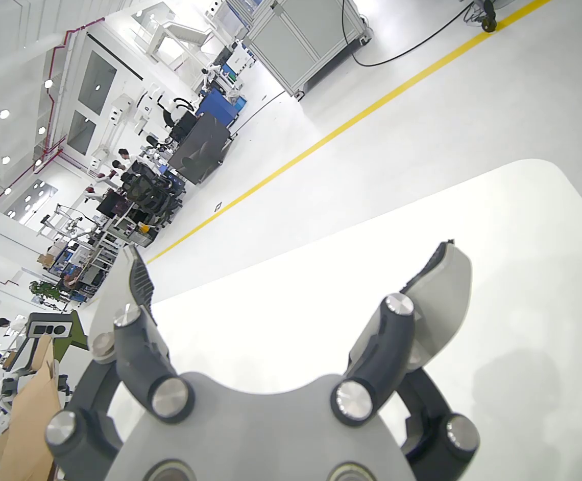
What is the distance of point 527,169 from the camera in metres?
0.216

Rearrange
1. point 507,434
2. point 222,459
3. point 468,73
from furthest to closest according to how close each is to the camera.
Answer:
point 468,73, point 507,434, point 222,459

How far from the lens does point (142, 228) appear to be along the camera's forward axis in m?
2.980

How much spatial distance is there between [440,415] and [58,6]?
6.039 m

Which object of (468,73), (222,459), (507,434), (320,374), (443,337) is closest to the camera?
(222,459)

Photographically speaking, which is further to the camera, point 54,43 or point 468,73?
point 54,43

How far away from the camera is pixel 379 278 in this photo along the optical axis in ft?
0.898

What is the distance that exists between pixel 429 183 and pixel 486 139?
0.868 ft

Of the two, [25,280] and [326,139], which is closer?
[326,139]

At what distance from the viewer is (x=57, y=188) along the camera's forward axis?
4754mm

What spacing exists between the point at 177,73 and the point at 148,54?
64.2 cm

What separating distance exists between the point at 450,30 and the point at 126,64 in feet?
18.027

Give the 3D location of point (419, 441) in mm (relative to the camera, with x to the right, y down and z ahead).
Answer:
(37, 58, 69)

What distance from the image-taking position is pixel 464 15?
142.3 centimetres

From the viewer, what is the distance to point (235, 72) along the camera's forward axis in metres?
3.873

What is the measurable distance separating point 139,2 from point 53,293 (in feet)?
18.942

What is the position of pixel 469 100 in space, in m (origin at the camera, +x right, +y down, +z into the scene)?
(0.834, -0.650, 1.084)

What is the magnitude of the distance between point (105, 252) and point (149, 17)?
4751mm

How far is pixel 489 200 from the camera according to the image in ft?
0.754

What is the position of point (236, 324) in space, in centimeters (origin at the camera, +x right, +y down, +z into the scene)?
(-9.2, 14.0, 40.8)

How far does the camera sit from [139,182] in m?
2.640

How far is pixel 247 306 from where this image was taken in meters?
0.415

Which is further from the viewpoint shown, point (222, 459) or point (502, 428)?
point (502, 428)
